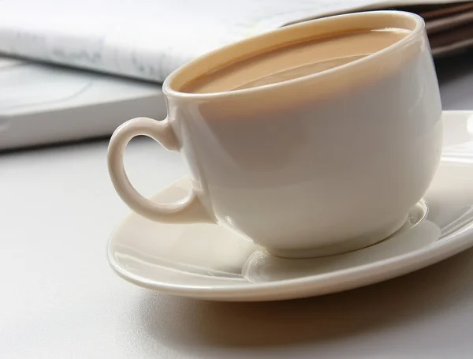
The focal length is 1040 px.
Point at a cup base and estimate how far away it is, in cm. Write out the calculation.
Location: (338, 245)
Edges: (262, 250), (406, 220)
Apparent size = sqrt((406 - 262)^2 + (250 - 220)^2) = 147 px
Actual size: about 4.7 cm
Distance from the camera = focal length * actual size / apparent size = 1040 * 4.7 / 147 = 33.3 cm
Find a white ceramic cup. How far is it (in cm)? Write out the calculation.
Location: (302, 143)
Edges: (113, 181), (439, 113)
Apparent size = sqrt((439 - 113)^2 + (181 - 113)^2) = 333 px
Actual size: about 10.2 cm
Distance from the camera = focal length * actual size / apparent size = 1040 * 10.2 / 333 = 31.9 cm
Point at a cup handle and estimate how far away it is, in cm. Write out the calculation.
Location: (127, 188)
Edges: (122, 124), (179, 221)
Apparent size = sqrt((179 - 122)^2 + (221 - 124)^2) = 113 px
Actual size: about 3.8 cm
Distance from the camera = focal length * actual size / apparent size = 1040 * 3.8 / 113 = 35.0 cm
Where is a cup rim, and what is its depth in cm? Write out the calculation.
Location: (302, 79)
Edges: (162, 91), (422, 22)
Apparent size = sqrt((422 - 162)^2 + (91 - 22)^2) = 269 px
Actual size: about 8.5 cm
Distance from the camera = focal length * actual size / apparent size = 1040 * 8.5 / 269 = 32.9 cm
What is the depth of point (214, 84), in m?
0.362
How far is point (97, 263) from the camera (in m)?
0.388
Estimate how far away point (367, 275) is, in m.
0.291
